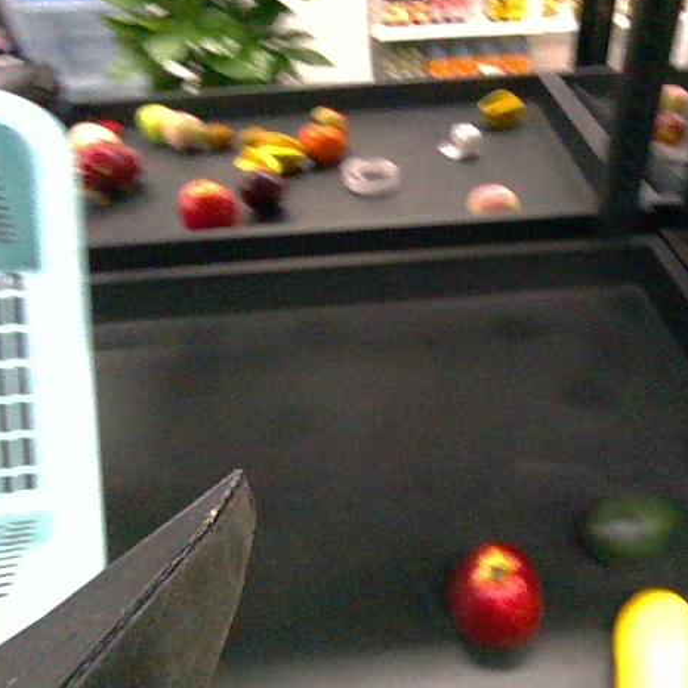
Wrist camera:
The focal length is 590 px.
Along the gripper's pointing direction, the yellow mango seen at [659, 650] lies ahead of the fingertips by 186 millimeters.
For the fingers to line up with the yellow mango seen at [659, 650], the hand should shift 157 millimeters to the right.
